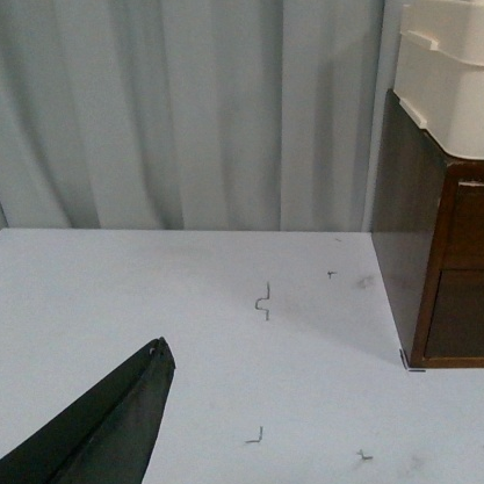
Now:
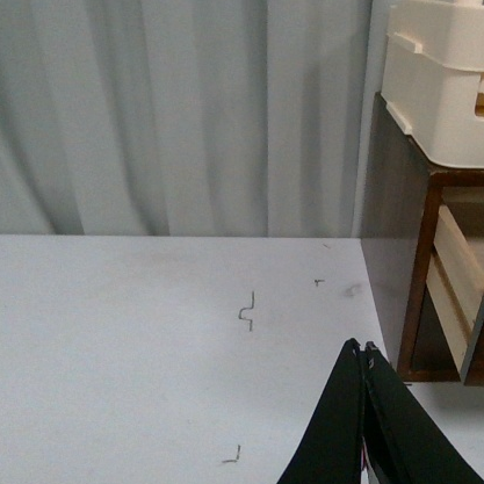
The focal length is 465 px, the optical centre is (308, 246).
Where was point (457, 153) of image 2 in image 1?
[473, 146]
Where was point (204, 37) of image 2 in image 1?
[222, 35]
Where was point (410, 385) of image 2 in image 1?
[424, 372]
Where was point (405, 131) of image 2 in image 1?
[420, 125]
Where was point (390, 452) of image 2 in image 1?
on the gripper
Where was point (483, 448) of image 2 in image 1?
out of view
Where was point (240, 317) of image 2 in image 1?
[257, 307]
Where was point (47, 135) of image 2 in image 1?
[66, 130]
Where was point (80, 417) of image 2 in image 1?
hidden
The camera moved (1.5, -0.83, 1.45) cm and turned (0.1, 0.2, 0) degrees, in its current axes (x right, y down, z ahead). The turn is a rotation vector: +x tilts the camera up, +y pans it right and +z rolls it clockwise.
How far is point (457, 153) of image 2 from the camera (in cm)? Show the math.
Same point in image 1: (473, 146)
Lens distortion: small
With the camera's turn undone = (473, 146) rotated by (-0.1, -0.2, 0) degrees = (471, 147)
Disparity in x = 471 − 457 = 14 px
Pixels from centre = 471 − 308 = 163 px
Depth = (focal length × move right − pixels from centre × move ahead) ÷ disparity = (465 × 1.5 − 163 × 1.45) ÷ 14 = (697.5 − 236.35) ÷ 14 = 461.15 ÷ 14 = 32.9 cm
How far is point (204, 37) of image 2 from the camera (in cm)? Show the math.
Same point in image 1: (222, 35)
Lens distortion: small
With the camera's turn undone = (222, 35) rotated by (-0.1, -0.2, 0) degrees = (220, 36)
Disparity in x = 220 − 204 = 16 px
Pixels from centre = 220 − 308 = -88 px
Depth = (focal length × move right − pixels from centre × move ahead) ÷ disparity = (465 × 1.5 − (-88) × 1.45) ÷ 16 = (697.5 − (-127.6)) ÷ 16 = 825.1 ÷ 16 = 51.6 cm
